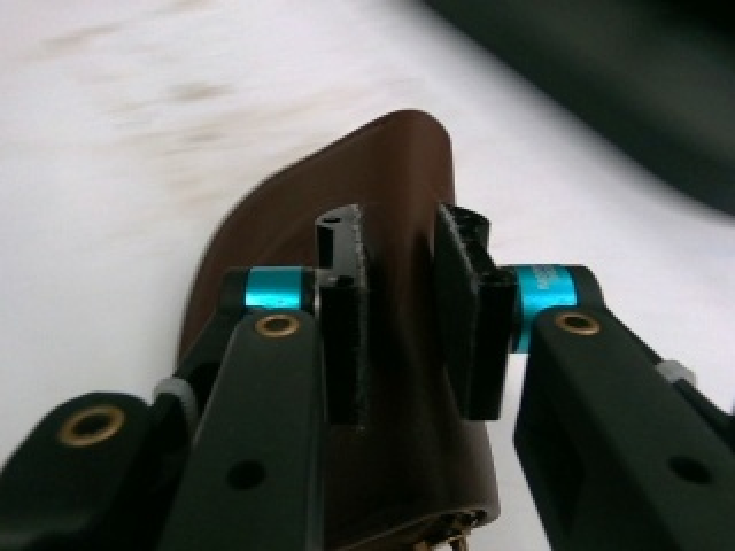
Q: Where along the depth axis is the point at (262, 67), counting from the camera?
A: roughly 24.0 centimeters
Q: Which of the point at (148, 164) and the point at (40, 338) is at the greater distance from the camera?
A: the point at (148, 164)
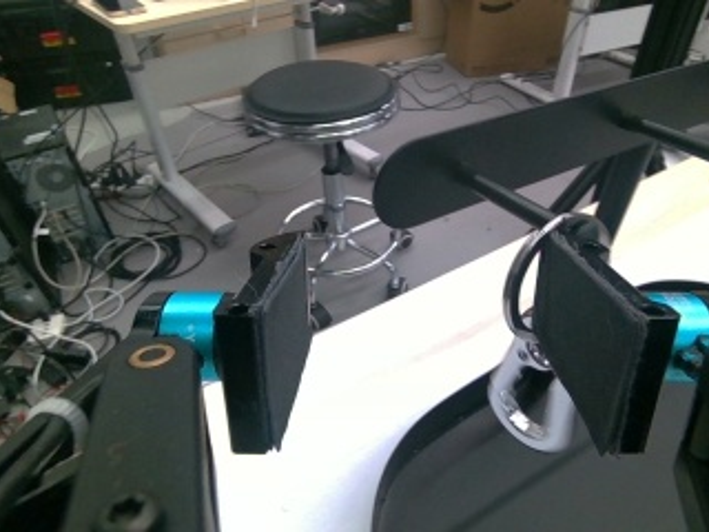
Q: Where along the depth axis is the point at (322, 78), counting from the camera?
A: roughly 100.9 centimeters
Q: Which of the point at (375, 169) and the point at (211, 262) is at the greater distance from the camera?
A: the point at (375, 169)
